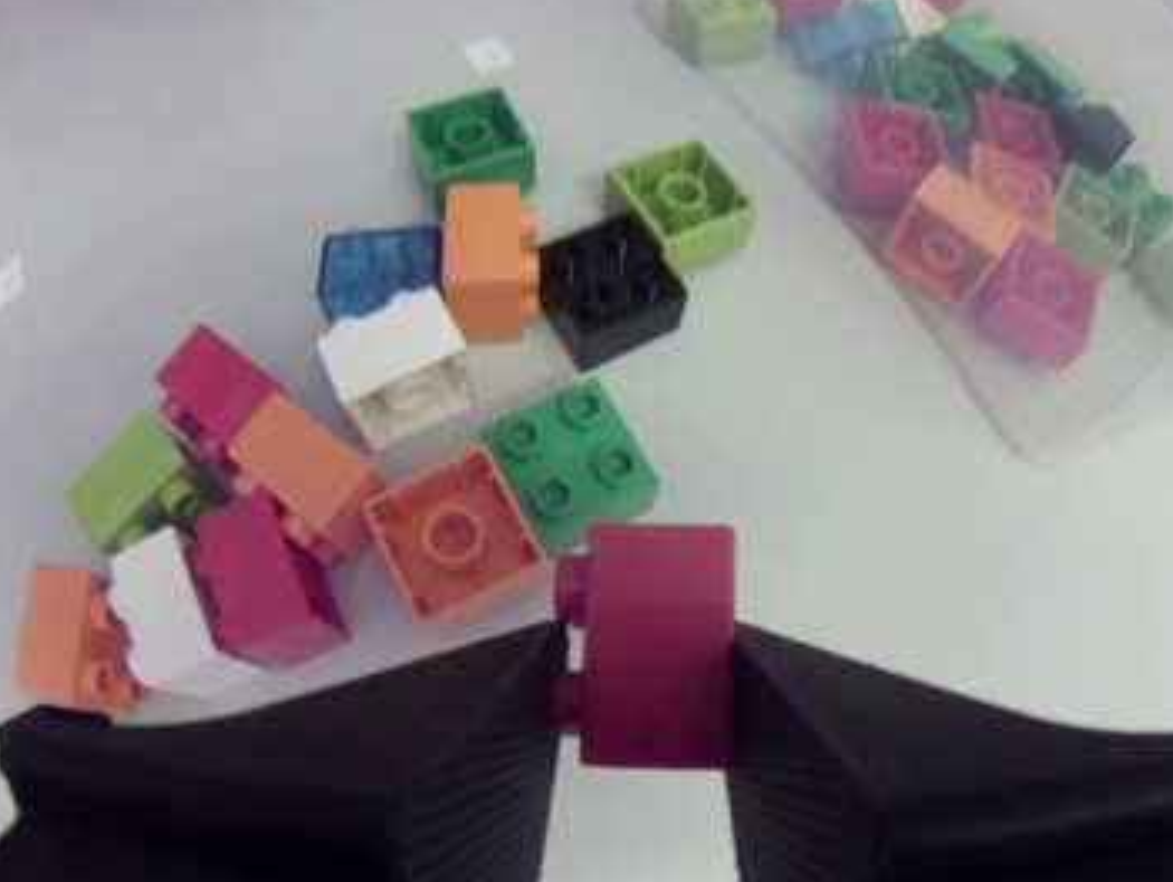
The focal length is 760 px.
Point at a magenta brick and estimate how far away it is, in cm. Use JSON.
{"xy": [651, 645], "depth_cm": 9.1}
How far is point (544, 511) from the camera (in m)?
0.17
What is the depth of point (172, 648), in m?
0.13
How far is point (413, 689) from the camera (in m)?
0.07
